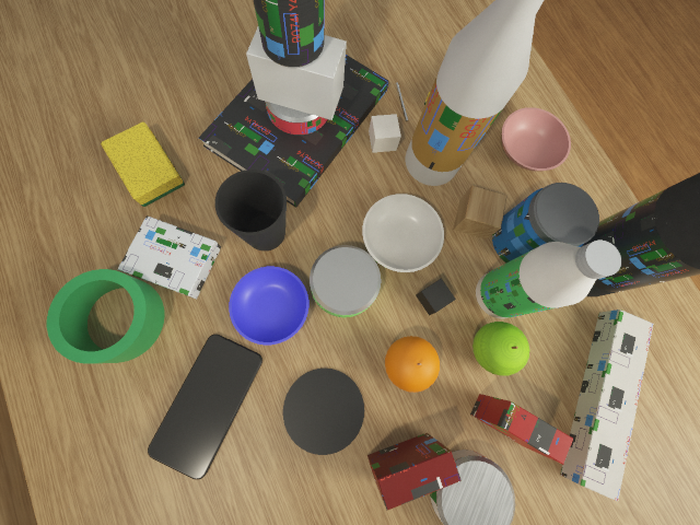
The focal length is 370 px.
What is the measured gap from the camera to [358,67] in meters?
0.53

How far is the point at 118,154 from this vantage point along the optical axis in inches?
18.21

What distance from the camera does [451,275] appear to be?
482 mm

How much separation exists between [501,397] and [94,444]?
468mm

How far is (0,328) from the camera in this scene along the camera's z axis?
43.0 centimetres

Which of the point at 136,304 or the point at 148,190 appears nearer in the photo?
the point at 136,304

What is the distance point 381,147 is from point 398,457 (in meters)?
0.38

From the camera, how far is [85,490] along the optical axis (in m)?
0.40

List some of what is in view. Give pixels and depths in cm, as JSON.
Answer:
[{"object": "jar", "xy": [547, 221], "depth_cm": 39.4}, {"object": "box", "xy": [608, 403], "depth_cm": 41.9}, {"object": "bowl", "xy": [268, 305], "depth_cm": 45.3}]

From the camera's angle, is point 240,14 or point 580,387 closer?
point 580,387

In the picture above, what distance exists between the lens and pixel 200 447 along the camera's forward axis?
0.41 m

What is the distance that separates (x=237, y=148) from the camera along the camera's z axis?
48.4 centimetres

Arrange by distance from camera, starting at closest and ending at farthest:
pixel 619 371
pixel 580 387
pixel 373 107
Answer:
pixel 619 371 < pixel 580 387 < pixel 373 107

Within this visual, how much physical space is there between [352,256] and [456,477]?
24.9 centimetres

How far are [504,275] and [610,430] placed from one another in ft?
0.69

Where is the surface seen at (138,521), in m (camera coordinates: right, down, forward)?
(-0.224, 0.274, 0.392)

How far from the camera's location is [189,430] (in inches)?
16.12

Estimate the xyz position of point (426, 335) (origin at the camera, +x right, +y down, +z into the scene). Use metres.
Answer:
(0.095, 0.090, 0.461)
